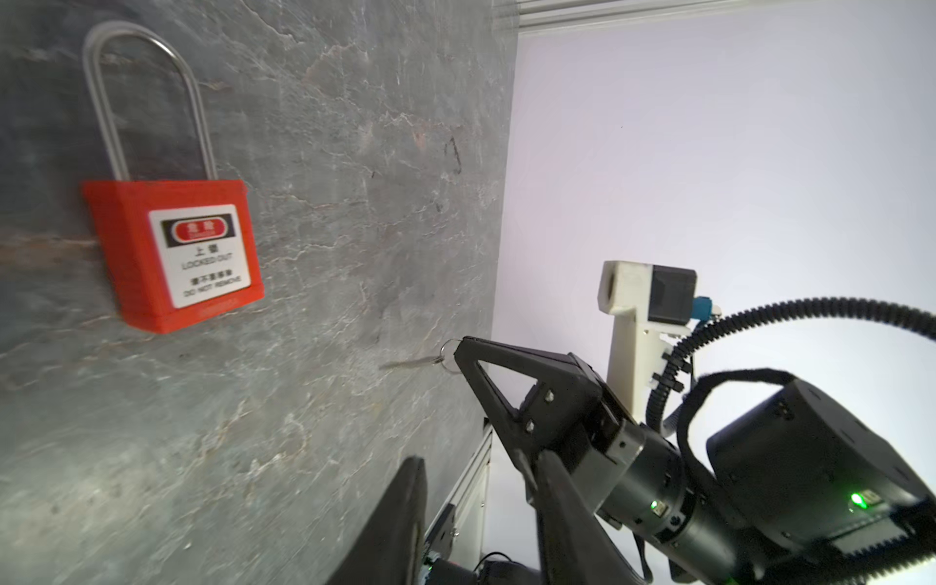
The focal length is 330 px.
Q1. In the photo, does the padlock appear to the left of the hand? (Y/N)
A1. Y.

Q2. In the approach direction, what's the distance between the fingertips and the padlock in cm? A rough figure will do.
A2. 4 centimeters.

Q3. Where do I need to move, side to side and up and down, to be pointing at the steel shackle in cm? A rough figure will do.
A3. 11 centimeters to the left, 11 centimeters up.

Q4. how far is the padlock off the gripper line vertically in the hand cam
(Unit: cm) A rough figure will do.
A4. 6 centimeters up.

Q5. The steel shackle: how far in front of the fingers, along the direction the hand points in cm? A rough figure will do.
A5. 7 centimeters.

